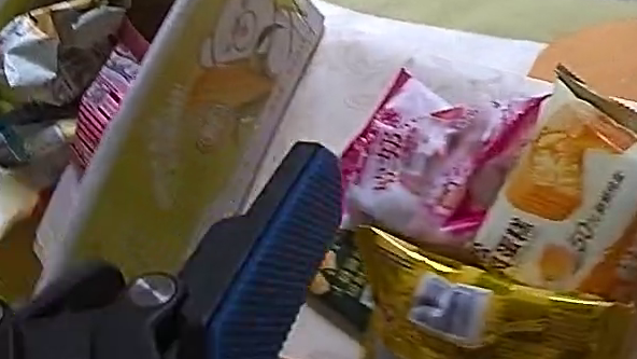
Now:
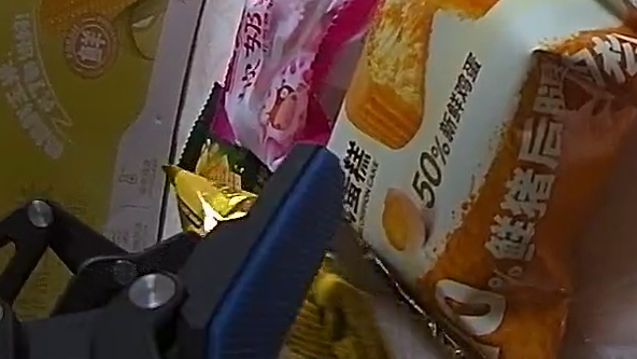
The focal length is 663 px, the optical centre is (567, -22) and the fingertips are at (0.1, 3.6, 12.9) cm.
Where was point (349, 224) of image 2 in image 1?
[499, 269]
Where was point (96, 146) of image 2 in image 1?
[189, 207]
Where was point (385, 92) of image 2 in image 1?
[548, 189]
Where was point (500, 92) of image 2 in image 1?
out of view
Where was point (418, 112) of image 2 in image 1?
[578, 200]
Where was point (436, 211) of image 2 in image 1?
[586, 253]
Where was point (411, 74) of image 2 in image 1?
[571, 180]
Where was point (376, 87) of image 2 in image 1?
[538, 187]
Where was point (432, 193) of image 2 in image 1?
[584, 243]
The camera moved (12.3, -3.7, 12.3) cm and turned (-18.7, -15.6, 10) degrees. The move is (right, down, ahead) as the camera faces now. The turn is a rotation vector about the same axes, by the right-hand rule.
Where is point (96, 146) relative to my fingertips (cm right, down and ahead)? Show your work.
Match in image 1: (189, 207)
Lens distortion: too large to triangulate
Depth by eye ≈ 24.3 cm
Right of the camera ≈ -21.9 cm
Down from the camera ≈ 7.8 cm
From the fingertips = (right, down, depth) - fingertips = (-21.9, 7.8, 24.3) - (0.1, 3.6, 12.9) = (-22.0, 4.2, 11.4) cm
Between the fingers? no
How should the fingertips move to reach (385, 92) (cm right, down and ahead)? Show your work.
Match in image 1: (548, 189)
Lens distortion: small
With the camera's turn undone = (548, 189) rotated by (18.7, 15.6, -10) degrees = (747, -47)
Parallax in x = 747 - 385 = 362 px
Pixels from centre = 747 - 567 = 180 px
Depth = (focal length * move right - pixels from centre * move ahead) / parallax = (663 * 12.3 - 180 * 12.3) / 362 = (8154.9 - 2214) / 362 = 5940.9 / 362 = 16.4 cm
Right of the camera ≈ -4.7 cm
Down from the camera ≈ 2.9 cm
From the fingertips = (right, down, depth) - fingertips = (-4.7, 2.9, 16.4) - (0.1, 3.6, 12.9) = (-4.8, -0.7, 3.5) cm
Between the fingers? no
